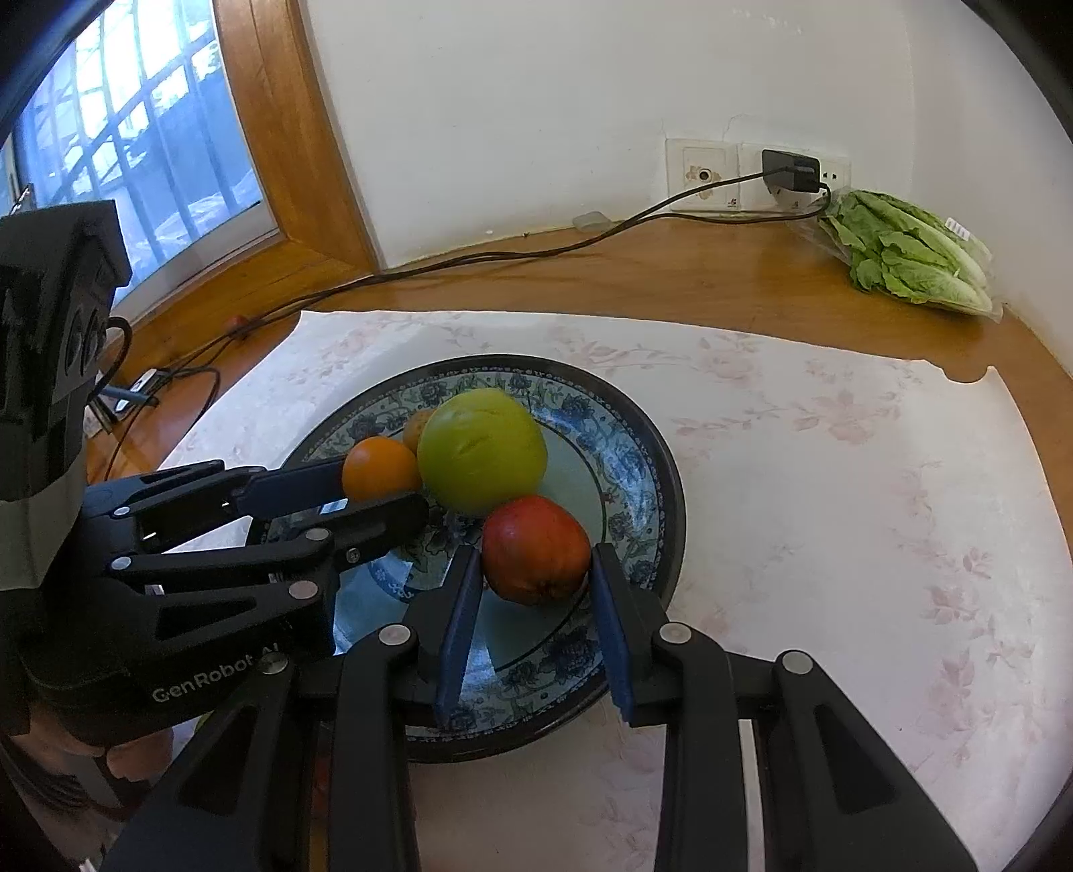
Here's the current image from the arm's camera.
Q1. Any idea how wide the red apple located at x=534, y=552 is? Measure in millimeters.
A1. 30 millimeters

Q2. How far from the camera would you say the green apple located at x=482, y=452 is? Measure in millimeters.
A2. 126 millimeters

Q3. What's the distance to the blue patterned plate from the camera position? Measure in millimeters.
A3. 109 millimeters

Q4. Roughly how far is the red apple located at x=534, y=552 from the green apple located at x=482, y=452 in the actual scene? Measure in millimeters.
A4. 35 millimeters

